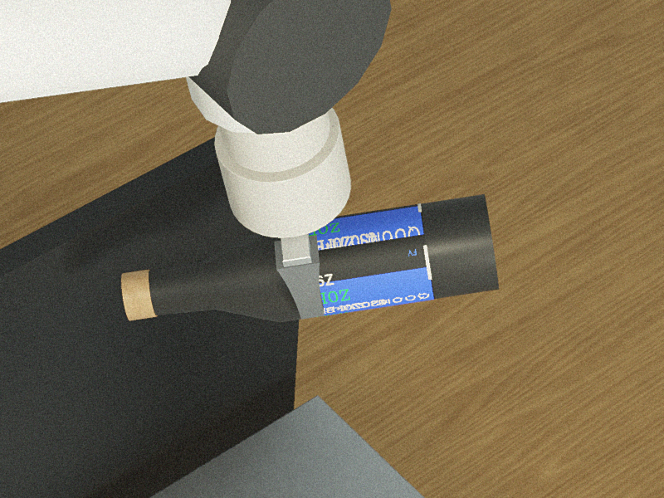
Tell me how far into the scene the bottle @ <348, 266> sits, measured from the camera. (in feet) Tell me briefly. -> It's about 4.5 feet away.
Distance of the spot at pixel <620, 28> from camera < 7 feet? -> no
The spot at pixel <316, 100> is how far from the spot at pixel <476, 66> (feet)? Tell me briefly. -> Roughly 5.6 feet.
